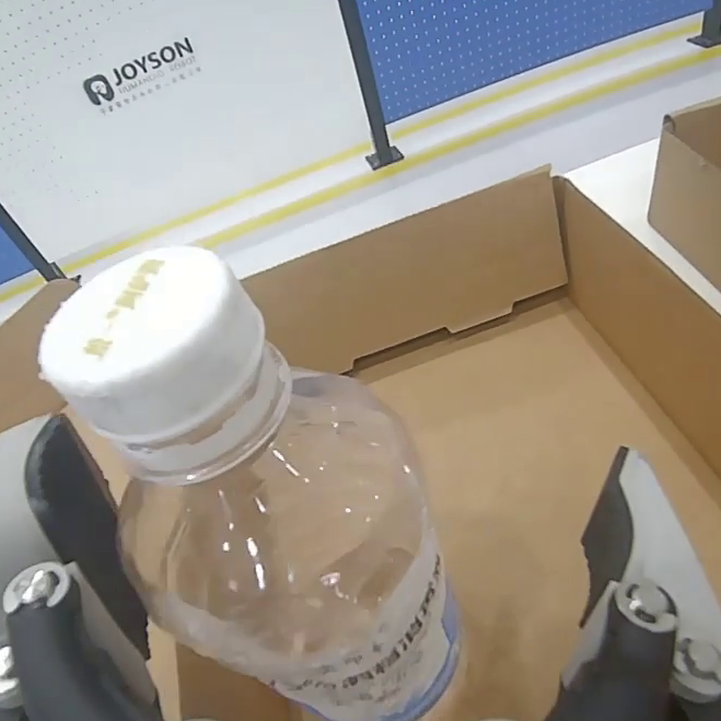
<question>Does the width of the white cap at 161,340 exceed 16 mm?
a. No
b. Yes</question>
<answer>b.</answer>
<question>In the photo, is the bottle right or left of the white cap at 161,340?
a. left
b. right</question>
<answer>b.</answer>
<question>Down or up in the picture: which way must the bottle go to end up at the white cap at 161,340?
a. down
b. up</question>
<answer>b.</answer>
